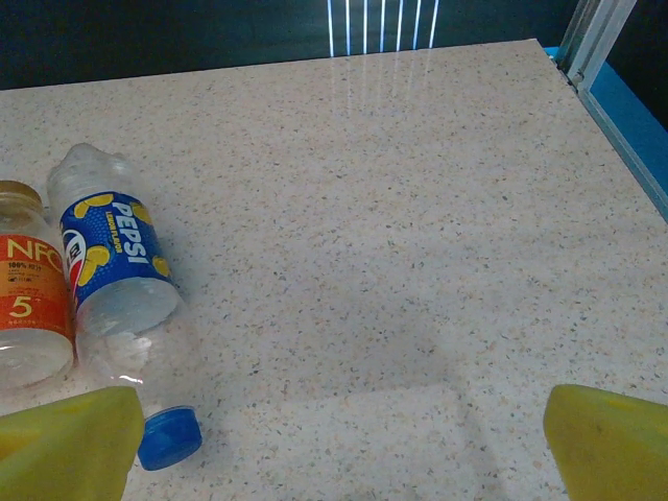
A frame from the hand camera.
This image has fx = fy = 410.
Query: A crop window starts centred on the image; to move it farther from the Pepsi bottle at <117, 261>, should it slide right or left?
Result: Right
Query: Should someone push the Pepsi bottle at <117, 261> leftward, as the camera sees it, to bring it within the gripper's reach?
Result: No
